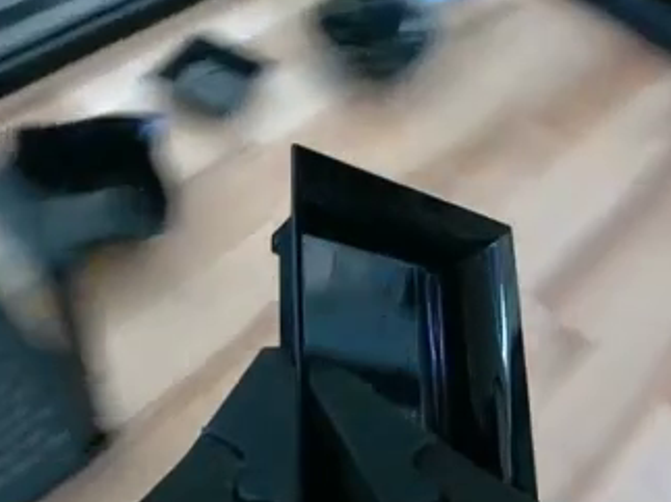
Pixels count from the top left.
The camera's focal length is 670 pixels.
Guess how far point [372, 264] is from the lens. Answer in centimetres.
13.1 cm.
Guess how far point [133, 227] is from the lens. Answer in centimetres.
35.8 cm.
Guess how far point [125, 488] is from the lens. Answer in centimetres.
29.5 cm.
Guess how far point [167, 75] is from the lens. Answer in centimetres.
44.1 cm.
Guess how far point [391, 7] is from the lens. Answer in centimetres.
50.3 cm.
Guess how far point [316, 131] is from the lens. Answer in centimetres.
45.0 cm.
